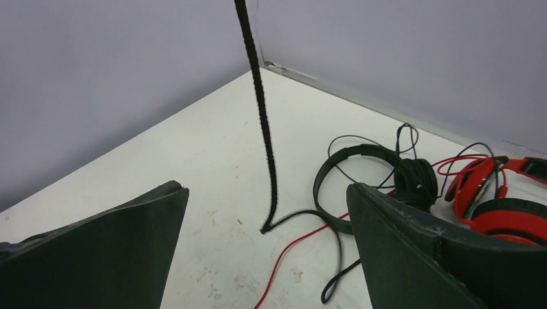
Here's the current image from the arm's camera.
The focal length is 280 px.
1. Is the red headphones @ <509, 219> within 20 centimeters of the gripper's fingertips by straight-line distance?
No
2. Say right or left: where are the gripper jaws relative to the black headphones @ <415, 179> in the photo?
Left
